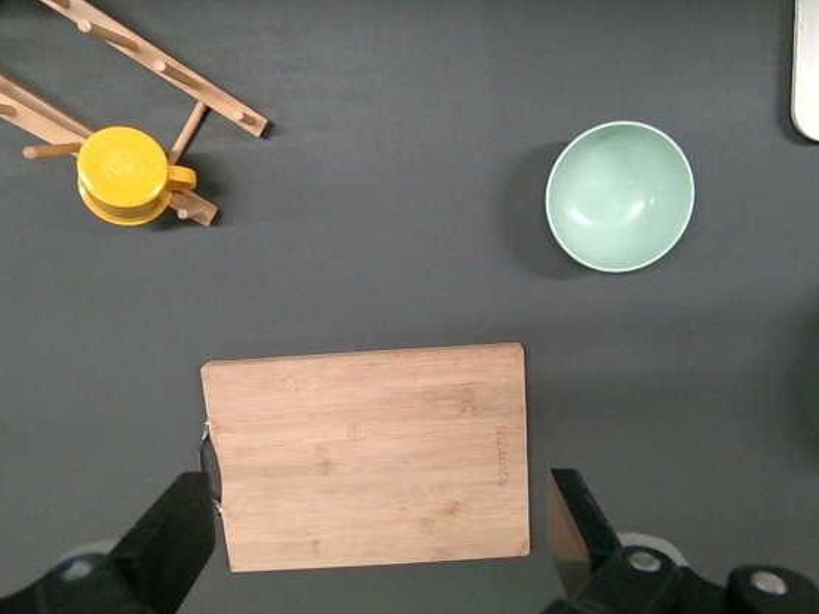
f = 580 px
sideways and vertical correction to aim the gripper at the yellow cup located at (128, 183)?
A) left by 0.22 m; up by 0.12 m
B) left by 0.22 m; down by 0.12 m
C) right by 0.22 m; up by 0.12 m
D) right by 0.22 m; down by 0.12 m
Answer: A) left by 0.22 m; up by 0.12 m
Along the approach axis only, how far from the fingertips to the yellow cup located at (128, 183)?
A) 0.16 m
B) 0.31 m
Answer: B) 0.31 m
